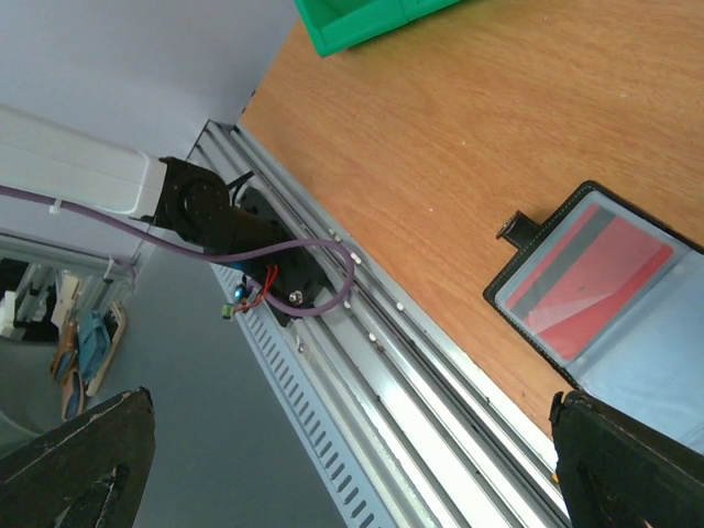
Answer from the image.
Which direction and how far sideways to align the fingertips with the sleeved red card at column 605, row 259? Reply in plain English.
The off-center distance of the sleeved red card at column 605, row 259 from the gripper centerline is 0.150 metres right.
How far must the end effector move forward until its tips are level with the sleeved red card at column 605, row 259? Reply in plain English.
The forward offset of the sleeved red card at column 605, row 259 from the gripper's fingertips along the approach axis is 0.160 metres.
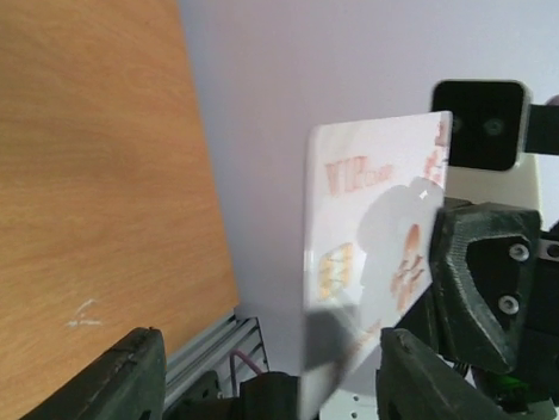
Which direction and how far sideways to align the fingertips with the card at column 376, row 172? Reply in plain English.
The off-center distance of the card at column 376, row 172 from the gripper centerline is 0.020 metres right.
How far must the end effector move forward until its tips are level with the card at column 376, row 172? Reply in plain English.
The forward offset of the card at column 376, row 172 from the gripper's fingertips along the approach axis is 0.013 metres.
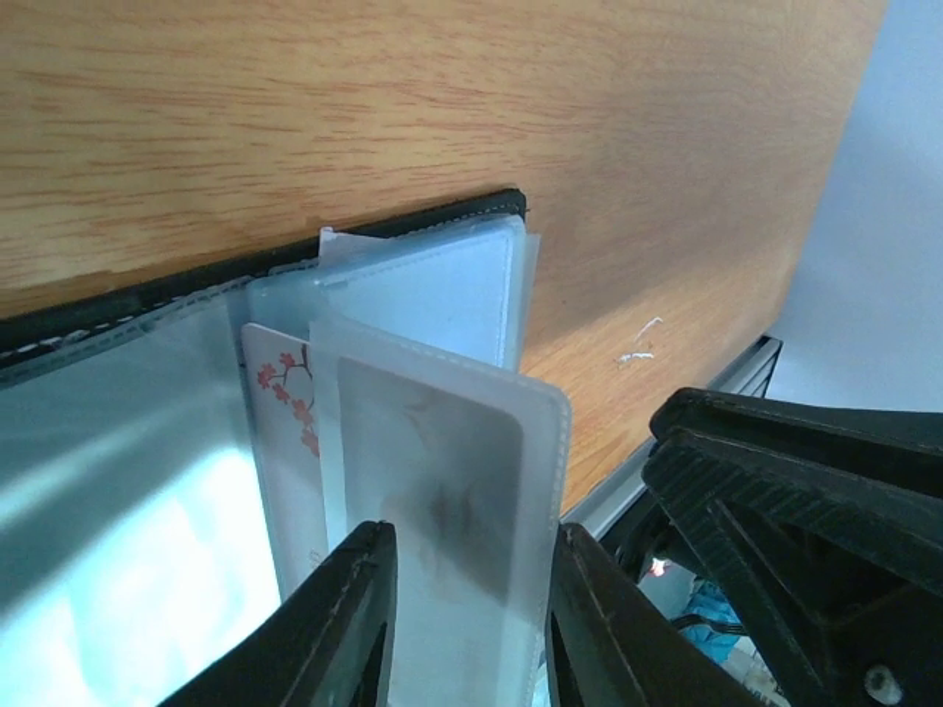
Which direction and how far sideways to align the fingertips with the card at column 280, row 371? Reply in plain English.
The off-center distance of the card at column 280, row 371 from the gripper centerline is 0.032 metres left.
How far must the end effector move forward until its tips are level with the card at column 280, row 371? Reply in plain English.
The forward offset of the card at column 280, row 371 from the gripper's fingertips along the approach axis is 0.015 metres.
